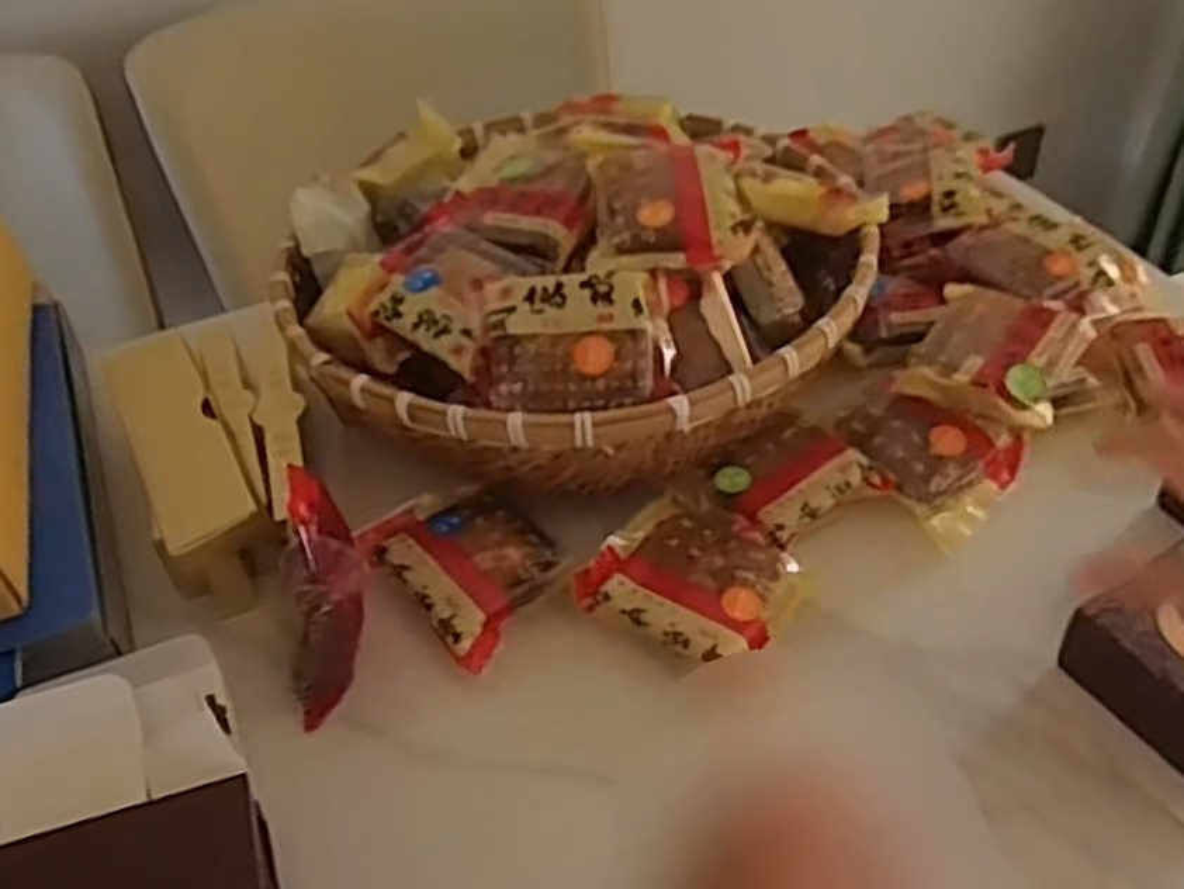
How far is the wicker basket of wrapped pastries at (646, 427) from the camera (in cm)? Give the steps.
Edges: (268, 287), (876, 275)
True span ≈ 36.8 cm
Span in the image = sqrt((876 - 268)^2 + (287 - 275)^2) = 608 px
Focal length ≈ 1100 px
Depth = focal length * true span / span in the image = 1100 * 36.8 / 608 = 66.6 cm
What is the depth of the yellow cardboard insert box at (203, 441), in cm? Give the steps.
Edges: (161, 331), (248, 609)
True span ≈ 17.4 cm
Span in the image = sqrt((248 - 161)^2 + (609 - 331)^2) = 291 px
Depth = focal length * true span / span in the image = 1100 * 17.4 / 291 = 65.8 cm
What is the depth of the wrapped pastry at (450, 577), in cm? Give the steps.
Edges: (366, 525), (486, 666)
True span ≈ 10.0 cm
Span in the image = sqrt((486 - 366)^2 + (666 - 525)^2) = 185 px
Depth = focal length * true span / span in the image = 1100 * 10.0 / 185 = 59.5 cm
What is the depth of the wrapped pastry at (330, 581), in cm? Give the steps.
Edges: (301, 466), (312, 732)
True span ≈ 13.5 cm
Span in the image = sqrt((312 - 301)^2 + (732 - 466)^2) = 266 px
Depth = focal length * true span / span in the image = 1100 * 13.5 / 266 = 55.8 cm
